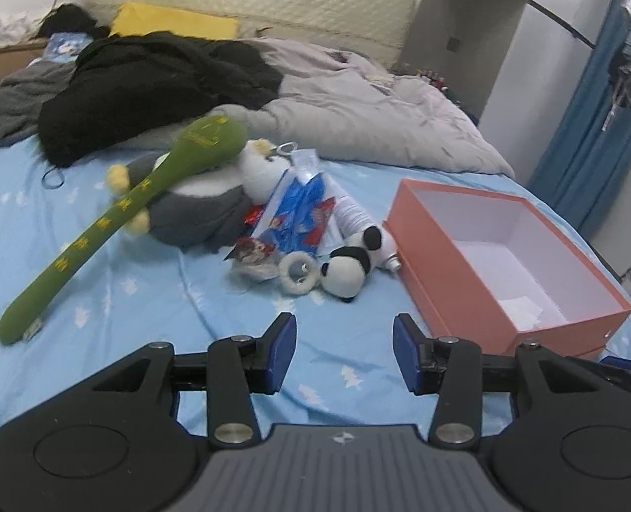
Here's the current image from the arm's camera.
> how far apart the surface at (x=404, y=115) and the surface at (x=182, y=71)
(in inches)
Straight line: 28.2 in.
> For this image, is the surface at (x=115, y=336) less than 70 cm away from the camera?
Yes
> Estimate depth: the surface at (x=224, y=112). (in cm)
Roughly 71.6 cm.
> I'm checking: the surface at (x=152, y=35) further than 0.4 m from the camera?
Yes
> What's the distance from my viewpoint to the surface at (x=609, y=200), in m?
It's 1.881 m away.
